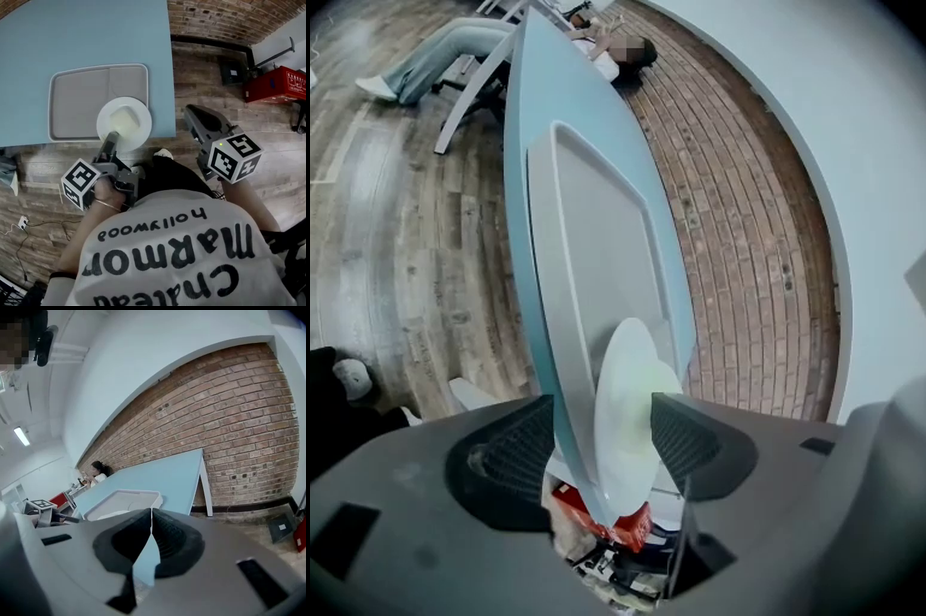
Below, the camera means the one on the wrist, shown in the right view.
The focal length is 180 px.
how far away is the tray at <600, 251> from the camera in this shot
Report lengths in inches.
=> approx. 6.6in
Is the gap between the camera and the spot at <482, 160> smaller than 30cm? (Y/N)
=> N
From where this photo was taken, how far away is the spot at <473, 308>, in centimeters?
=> approx. 64.9cm
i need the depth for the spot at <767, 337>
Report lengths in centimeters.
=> approx. 69.9cm
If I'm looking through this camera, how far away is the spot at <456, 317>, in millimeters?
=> approx. 575mm
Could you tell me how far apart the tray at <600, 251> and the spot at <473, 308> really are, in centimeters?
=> approx. 77.5cm
